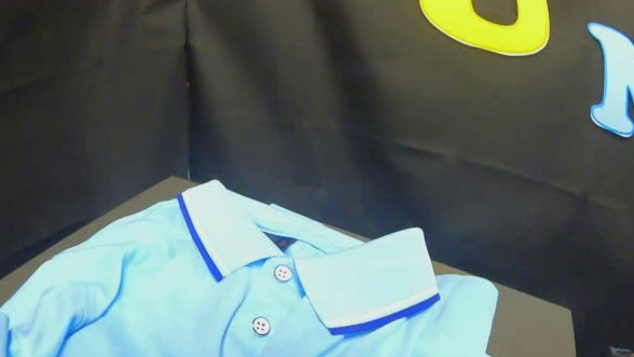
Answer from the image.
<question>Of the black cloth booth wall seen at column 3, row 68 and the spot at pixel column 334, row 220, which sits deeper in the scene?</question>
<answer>the spot at pixel column 334, row 220</answer>
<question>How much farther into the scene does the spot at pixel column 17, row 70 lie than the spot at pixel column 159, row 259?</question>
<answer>243 millimetres</answer>
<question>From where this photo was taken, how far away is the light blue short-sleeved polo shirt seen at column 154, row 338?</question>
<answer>142 millimetres</answer>
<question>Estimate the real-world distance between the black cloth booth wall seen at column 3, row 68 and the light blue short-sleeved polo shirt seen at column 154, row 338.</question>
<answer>619 millimetres</answer>
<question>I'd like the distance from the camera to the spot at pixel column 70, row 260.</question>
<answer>168 millimetres</answer>
